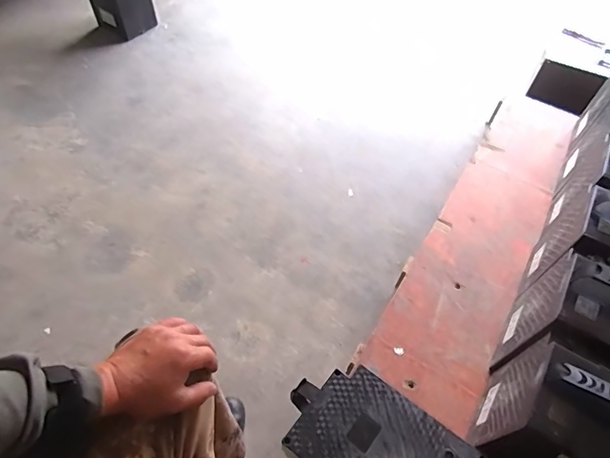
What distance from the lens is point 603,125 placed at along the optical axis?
3.237 ft

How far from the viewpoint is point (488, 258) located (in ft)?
3.242

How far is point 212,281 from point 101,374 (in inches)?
24.97

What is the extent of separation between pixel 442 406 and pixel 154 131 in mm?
1114

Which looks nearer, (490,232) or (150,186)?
(490,232)

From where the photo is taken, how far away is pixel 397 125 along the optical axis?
1.431 metres

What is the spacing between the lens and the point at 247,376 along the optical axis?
0.946 m

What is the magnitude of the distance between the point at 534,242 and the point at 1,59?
5.891 ft

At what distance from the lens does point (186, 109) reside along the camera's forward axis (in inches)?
55.69

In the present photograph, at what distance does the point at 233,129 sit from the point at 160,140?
0.227 m

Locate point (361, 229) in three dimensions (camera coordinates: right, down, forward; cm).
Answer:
(15.7, 0.2, 116.9)

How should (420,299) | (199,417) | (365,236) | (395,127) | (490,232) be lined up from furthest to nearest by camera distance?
(395,127) > (365,236) > (490,232) > (420,299) > (199,417)

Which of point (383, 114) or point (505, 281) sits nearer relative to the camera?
point (505, 281)

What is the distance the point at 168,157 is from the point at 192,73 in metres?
0.417

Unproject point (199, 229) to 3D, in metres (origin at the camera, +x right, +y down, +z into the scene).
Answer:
(-0.283, 0.002, 1.153)

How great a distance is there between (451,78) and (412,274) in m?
1.091

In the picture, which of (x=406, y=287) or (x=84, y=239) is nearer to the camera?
(x=406, y=287)

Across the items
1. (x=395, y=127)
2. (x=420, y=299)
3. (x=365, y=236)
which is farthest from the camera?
(x=395, y=127)

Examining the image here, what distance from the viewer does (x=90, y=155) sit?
1290mm

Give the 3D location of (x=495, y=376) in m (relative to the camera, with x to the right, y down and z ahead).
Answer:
(0.361, 0.281, 0.793)

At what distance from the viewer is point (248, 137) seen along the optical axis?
1.348 meters

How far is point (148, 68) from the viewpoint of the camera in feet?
4.998

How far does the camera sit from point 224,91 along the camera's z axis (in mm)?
1495
